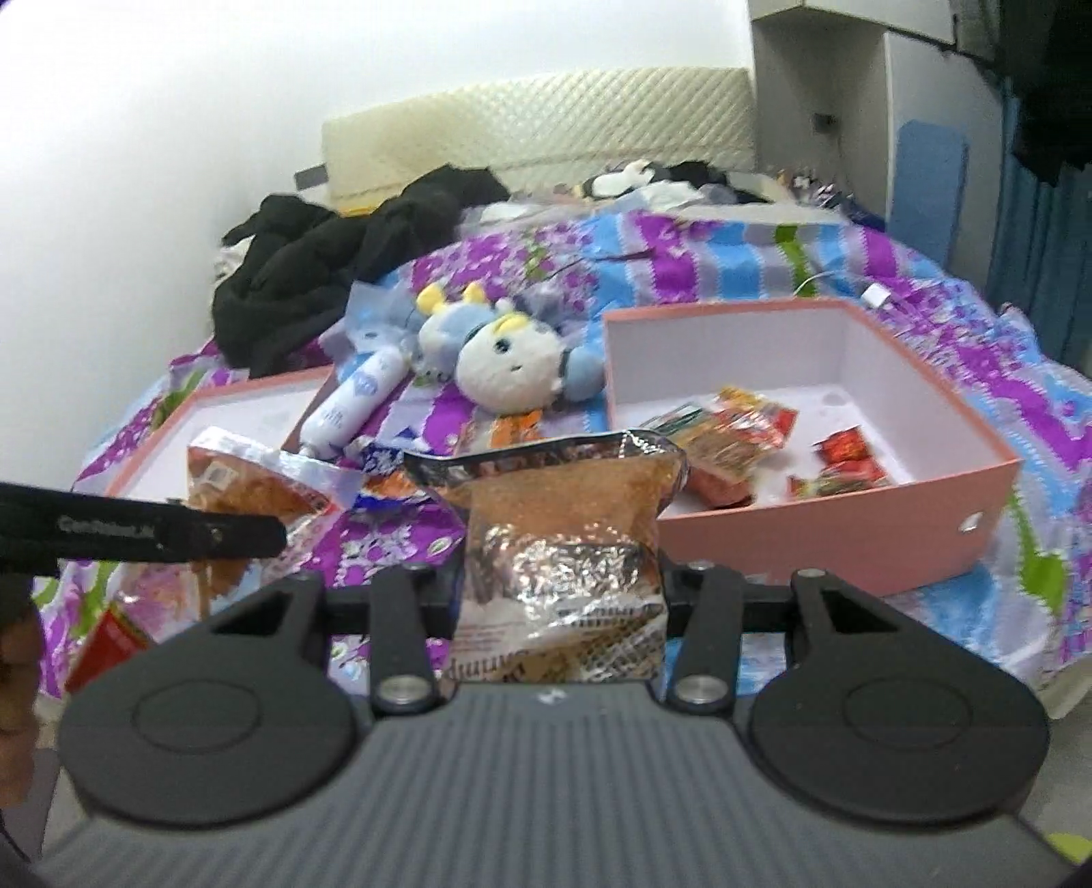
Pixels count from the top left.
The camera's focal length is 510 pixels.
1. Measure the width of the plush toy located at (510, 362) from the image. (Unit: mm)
Around 121 mm
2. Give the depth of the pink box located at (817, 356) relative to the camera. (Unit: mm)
Around 567 mm
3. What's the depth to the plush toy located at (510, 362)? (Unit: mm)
Around 565 mm
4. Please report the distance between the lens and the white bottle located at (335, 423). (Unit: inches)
Around 22.8 in
